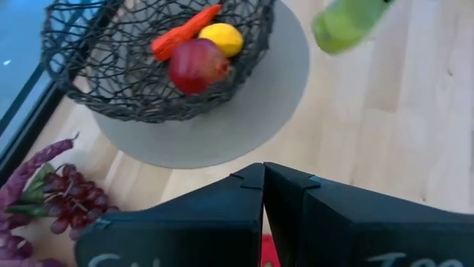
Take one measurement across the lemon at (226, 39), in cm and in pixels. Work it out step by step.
Physical size: about 6.2 cm
Edges: (207, 26), (240, 49)
Apparent size = sqrt((240 - 207)^2 + (49 - 26)^2) = 40 px
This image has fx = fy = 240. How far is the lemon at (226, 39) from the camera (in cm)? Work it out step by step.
Distance from the camera = focal length * physical size / apparent size = 240 * 6.2 / 40 = 37.2 cm
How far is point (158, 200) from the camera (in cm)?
33.8
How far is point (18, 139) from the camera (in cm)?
38.1
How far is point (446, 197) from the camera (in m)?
0.300
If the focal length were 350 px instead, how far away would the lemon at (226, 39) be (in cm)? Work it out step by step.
Distance from the camera = focal length * physical size / apparent size = 350 * 6.2 / 40 = 54.2 cm
